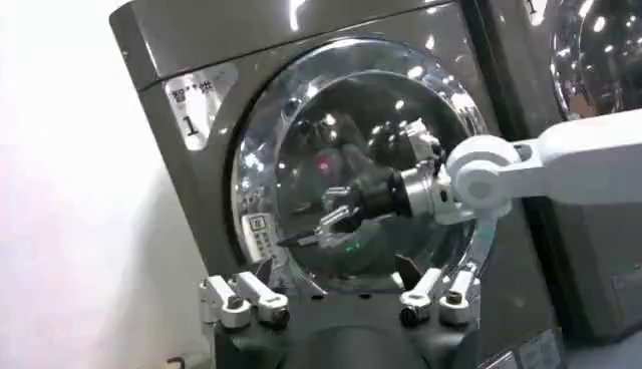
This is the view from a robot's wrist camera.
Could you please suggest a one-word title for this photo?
Laundry
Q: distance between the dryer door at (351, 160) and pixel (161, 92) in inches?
Around 13.5 inches
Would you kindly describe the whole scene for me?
A white robotic arm with a dark gripper reaches toward the round, glossy door of a dark grey machine that looks like a washer or dryer. Part of a similar machine is visible on the right, and a bright white wall is on the left. Another gripper's dark body and silver-grey linkages show at the bottom edge.
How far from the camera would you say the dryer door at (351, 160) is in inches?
Around 24.2 inches
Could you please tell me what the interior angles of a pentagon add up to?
The interior angles of a pentagon add up to 540 degrees.
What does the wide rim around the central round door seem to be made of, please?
Shiny, clear plastic or glass
